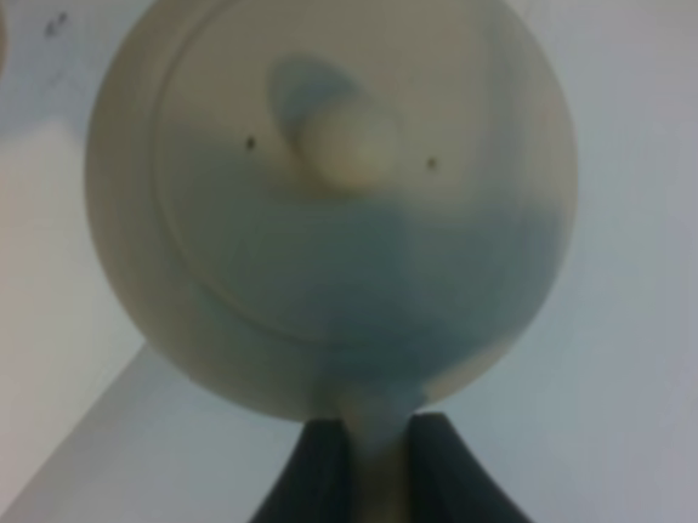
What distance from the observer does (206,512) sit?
442mm

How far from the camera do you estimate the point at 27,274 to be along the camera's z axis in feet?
0.94

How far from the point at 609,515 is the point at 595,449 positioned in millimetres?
36

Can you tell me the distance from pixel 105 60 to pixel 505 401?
0.28m

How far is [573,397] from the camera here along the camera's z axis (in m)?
0.40

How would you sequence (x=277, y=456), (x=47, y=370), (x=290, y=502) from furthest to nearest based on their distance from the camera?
1. (x=277, y=456)
2. (x=47, y=370)
3. (x=290, y=502)

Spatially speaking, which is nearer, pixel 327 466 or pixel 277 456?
pixel 327 466

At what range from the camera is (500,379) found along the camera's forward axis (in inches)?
16.12

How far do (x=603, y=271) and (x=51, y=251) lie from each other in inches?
10.84

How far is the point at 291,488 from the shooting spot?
0.304 feet

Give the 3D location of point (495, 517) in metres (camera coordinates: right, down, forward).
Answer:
(0.017, 0.029, 0.084)

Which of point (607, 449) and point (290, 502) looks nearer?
point (290, 502)

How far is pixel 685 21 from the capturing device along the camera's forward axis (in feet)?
1.26

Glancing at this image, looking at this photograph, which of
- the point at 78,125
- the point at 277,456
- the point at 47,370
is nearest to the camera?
the point at 78,125

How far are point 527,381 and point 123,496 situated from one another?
0.837 ft

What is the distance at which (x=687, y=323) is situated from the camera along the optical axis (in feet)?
1.27

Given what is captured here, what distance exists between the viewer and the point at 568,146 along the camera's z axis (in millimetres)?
393

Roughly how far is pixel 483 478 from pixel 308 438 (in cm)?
2.6

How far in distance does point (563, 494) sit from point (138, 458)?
0.825ft

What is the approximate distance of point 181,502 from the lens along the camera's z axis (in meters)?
0.45

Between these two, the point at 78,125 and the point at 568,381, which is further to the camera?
the point at 568,381

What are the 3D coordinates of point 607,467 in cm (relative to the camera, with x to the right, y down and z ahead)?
(13.9, 11.1, 39.7)

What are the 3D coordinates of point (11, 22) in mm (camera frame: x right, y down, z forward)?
(-91, -64, 198)
